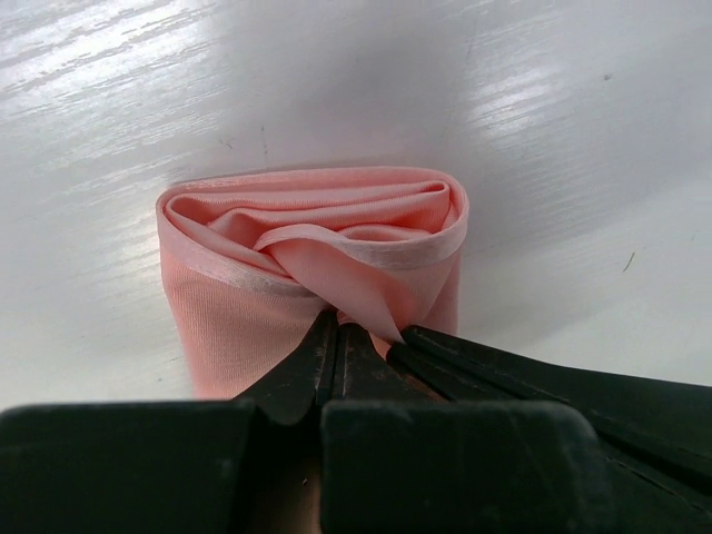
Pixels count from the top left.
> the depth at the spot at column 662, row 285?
0.179 meters
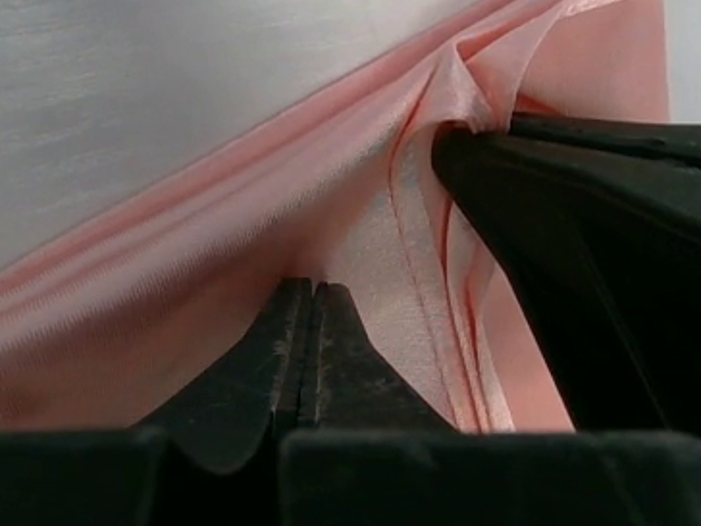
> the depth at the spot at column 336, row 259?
0.153 meters
